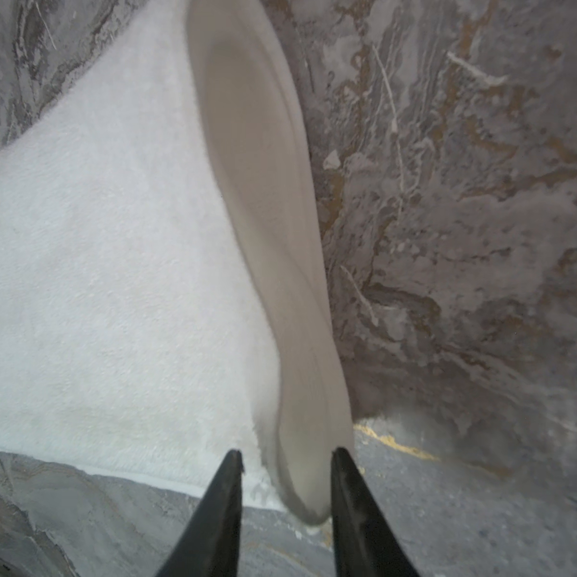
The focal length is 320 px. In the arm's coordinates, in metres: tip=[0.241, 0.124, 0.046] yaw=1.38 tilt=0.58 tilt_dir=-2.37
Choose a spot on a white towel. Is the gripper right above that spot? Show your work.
White towel: pixel (101, 287)
Going straight down, the gripper lands at: (325, 409)
Error right in the picture ≈ -0.084 m
Error up in the picture ≈ 0.043 m
Picture right, in the arm's axes = (cos(yaw), sin(yaw)) = (cos(1.38), sin(1.38)) = (0.190, 0.982)
Picture up, in the arm's axes = (-sin(yaw), cos(yaw)) = (-0.982, 0.190)
Move = error right · picture right + error up · picture up = -0.084 · (0.190, 0.982) + 0.043 · (-0.982, 0.190) = (-0.058, -0.074) m
Goal = tip + move = (0.241, 0.124) + (-0.058, -0.074) = (0.183, 0.050) m
Distance to move = √((-0.058)² + (-0.074)²) = 0.094 m
Lined up (within 0.02 m)? 0.094 ≥ 0.02, so no
